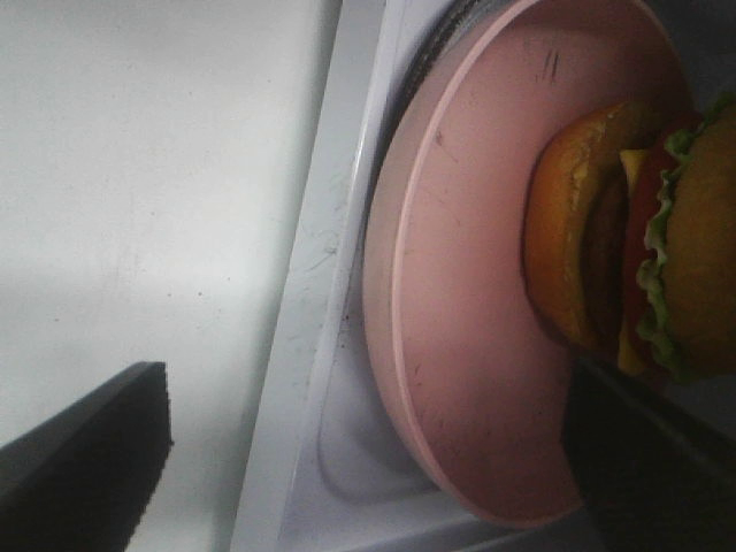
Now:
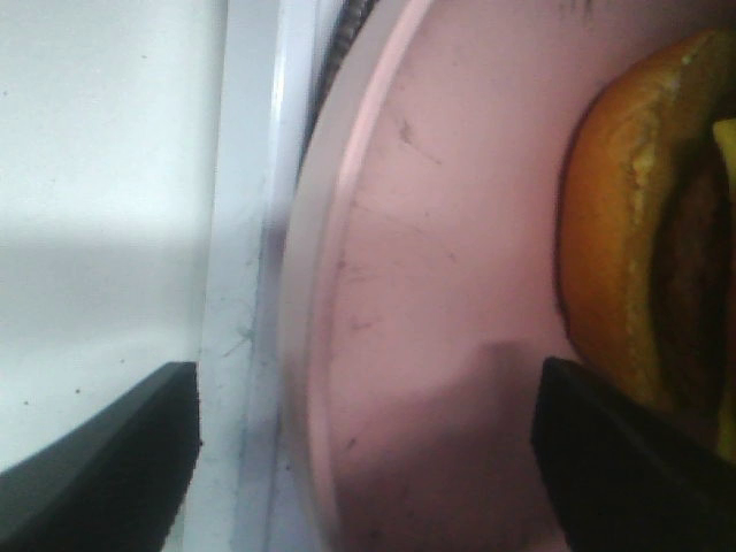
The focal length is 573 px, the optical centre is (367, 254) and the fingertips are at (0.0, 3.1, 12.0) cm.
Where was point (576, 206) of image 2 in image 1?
[537, 200]
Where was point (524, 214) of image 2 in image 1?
[503, 201]
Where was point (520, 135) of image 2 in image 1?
[504, 149]
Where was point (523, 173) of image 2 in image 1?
[504, 174]
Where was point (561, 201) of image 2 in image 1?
[528, 200]
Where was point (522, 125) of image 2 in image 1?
[506, 143]
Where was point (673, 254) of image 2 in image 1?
[594, 231]
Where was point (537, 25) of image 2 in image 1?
[521, 86]
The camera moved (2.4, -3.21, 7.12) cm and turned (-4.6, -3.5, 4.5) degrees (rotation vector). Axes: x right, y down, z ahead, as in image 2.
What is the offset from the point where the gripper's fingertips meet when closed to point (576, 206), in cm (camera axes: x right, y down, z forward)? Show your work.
In image 1: (537, 200)
Lens distortion: small
With the camera's turn undone = (537, 200) rotated by (4.6, 3.5, -4.5) degrees = (571, 136)
Parallax in y = 136 - 206 = -70 px
Pixels from centre = 136 - 254 = -118 px
Depth = (focal length * move down - pixels from centre * move ahead) / parallax = (573 * (-3.21) - (-118) * 7.12) / (-70) = (-1839.33 - (-840.16)) / (-70) = -999.17 / (-70) = 14.3 cm
Right of the camera = (x - centre x) * depth / focal length = (576 - 367) * 14.3 / 573 = 5.2 cm
Down from the camera = (y - centre y) * depth / focal length = (206 - 254) * 14.3 / 573 = -1.2 cm
From the fingertips = (right, down, depth) - fingertips = (5.2, -1.2, 14.3) - (0.0, 3.1, 12.0) = (5.2, -4.3, 2.3) cm
Between the fingers? no
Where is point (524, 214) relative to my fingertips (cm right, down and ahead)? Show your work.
In image 1: (503, 201)
Lens distortion: small
With the camera's turn undone = (503, 201) rotated by (4.6, 3.5, -4.5) degrees = (536, 141)
Parallax in y = 141 - 214 = -73 px
Pixels from centre = 141 - 254 = -113 px
Depth = (focal length * move down - pixels from centre * move ahead) / parallax = (573 * (-3.21) - (-113) * 7.12) / (-73) = (-1839.33 - (-804.56)) / (-73) = -1034.77 / (-73) = 14.2 cm
Right of the camera = (x - centre x) * depth / focal length = (524 - 367) * 14.2 / 573 = 3.9 cm
Down from the camera = (y - centre y) * depth / focal length = (214 - 254) * 14.2 / 573 = -1.0 cm
From the fingertips = (right, down, depth) - fingertips = (3.9, -1.0, 14.2) - (0.0, 3.1, 12.0) = (3.9, -4.1, 2.2) cm
Between the fingers? no
